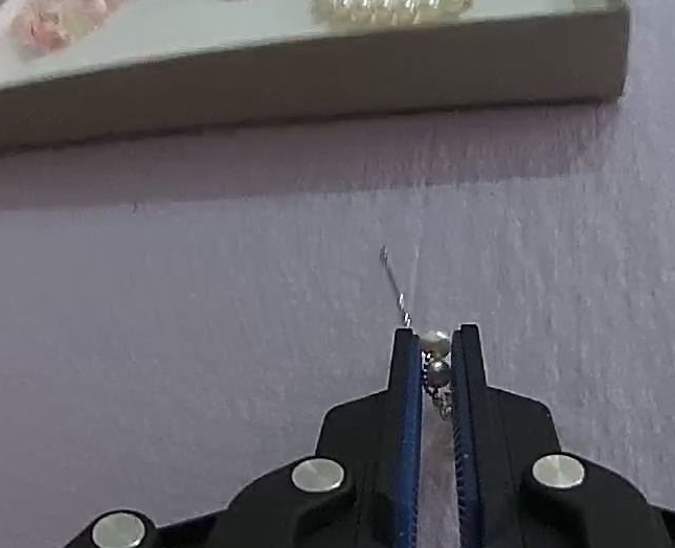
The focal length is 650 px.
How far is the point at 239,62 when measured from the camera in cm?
20.2

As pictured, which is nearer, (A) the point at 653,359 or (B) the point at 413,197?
(A) the point at 653,359

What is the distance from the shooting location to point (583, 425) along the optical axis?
0.447 feet

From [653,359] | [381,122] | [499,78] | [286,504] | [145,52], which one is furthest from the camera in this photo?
[145,52]

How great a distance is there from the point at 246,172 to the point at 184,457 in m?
0.100

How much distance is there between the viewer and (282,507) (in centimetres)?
7.0

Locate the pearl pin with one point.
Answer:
[435,357]

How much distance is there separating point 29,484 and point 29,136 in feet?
0.495

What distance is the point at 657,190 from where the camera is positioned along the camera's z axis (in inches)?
6.66

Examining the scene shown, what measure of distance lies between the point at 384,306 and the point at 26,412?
0.365 ft

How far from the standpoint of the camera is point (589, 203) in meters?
0.173

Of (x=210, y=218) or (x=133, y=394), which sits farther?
(x=210, y=218)

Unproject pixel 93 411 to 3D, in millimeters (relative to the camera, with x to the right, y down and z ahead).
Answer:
(-69, 40, 170)

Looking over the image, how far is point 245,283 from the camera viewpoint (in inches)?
7.28

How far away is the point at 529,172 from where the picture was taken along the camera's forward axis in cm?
18.5

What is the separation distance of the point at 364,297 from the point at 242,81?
88 millimetres

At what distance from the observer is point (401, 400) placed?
0.306 feet

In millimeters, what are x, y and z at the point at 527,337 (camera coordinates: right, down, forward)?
(46, 16, 154)
